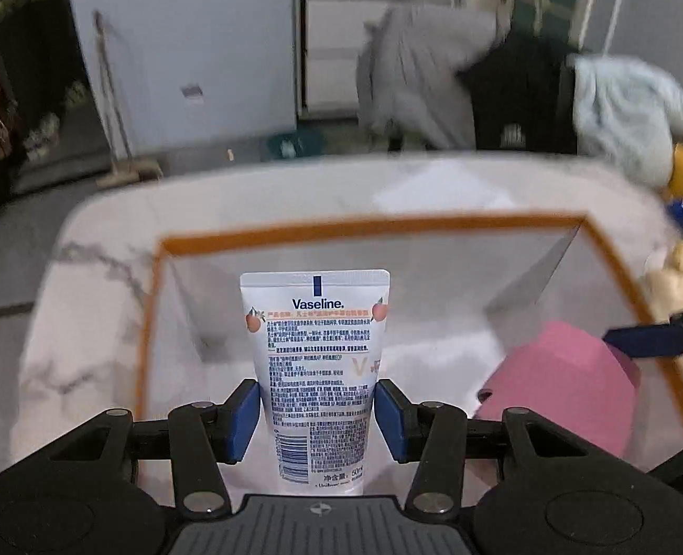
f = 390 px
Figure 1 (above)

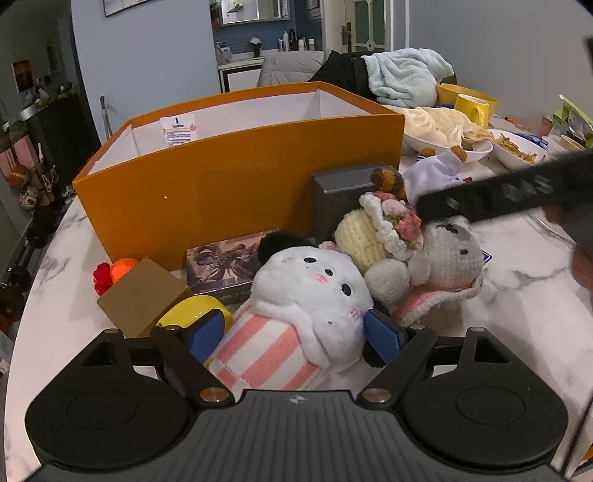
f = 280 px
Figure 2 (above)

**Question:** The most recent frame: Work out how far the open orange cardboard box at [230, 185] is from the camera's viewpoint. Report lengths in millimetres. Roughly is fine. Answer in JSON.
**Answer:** {"answer_mm": 197}

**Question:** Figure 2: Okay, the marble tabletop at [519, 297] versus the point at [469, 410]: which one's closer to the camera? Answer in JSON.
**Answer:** {"answer": "point at [469, 410]"}

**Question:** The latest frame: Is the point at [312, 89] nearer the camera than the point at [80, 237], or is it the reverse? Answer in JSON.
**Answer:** {"answer": "point at [80, 237]"}

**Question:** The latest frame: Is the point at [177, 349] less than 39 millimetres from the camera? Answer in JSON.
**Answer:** {"answer": false}

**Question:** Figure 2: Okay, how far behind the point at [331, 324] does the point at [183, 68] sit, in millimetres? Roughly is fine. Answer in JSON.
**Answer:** {"answer_mm": 1121}

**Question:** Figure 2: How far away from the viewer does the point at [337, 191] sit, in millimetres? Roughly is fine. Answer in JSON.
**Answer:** {"answer_mm": 183}

